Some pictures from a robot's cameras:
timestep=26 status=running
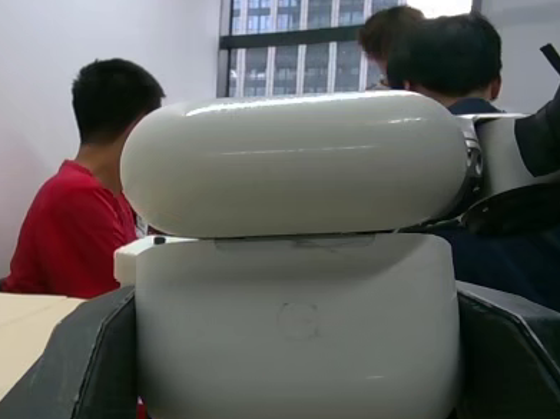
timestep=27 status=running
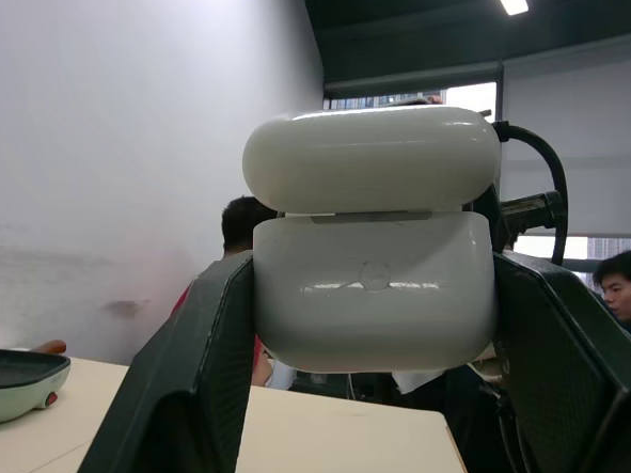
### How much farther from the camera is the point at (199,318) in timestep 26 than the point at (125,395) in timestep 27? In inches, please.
0.9 inches

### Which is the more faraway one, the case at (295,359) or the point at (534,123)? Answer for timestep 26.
The point at (534,123)

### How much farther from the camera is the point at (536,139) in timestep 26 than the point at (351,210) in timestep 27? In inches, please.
10.2 inches

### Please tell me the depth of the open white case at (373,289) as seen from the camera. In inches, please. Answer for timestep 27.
3.3 inches

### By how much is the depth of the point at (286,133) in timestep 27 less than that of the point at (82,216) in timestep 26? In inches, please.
35.0 inches

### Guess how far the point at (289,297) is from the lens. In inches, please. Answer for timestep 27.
3.4 inches

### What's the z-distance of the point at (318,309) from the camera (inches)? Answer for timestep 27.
3.3 inches

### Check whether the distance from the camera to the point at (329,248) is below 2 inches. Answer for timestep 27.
No

